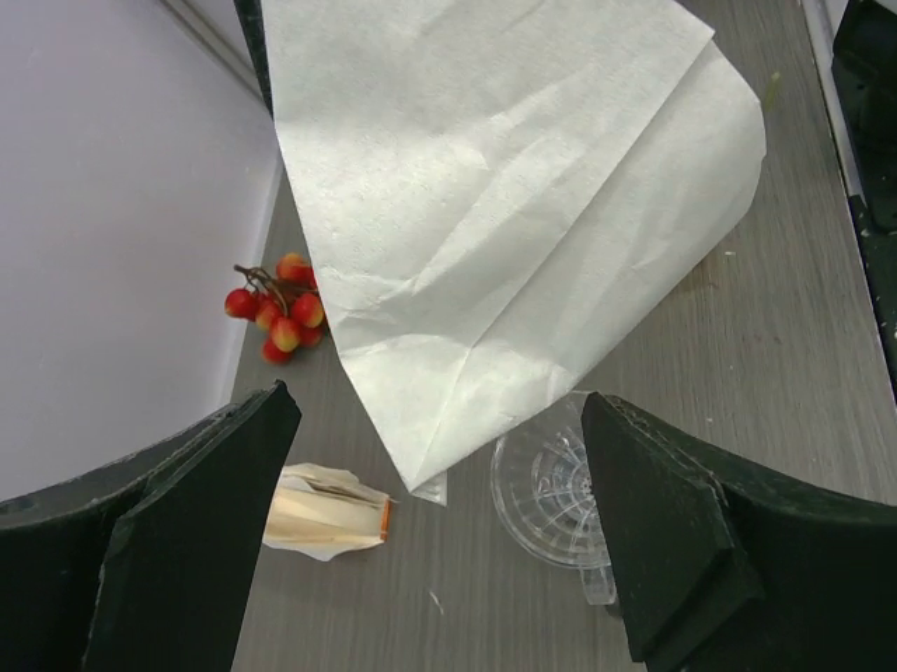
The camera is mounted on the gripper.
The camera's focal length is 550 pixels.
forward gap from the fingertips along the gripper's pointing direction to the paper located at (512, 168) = 0.013 metres
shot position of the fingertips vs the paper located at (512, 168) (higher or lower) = lower
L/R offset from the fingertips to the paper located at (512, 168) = 0.016 metres right
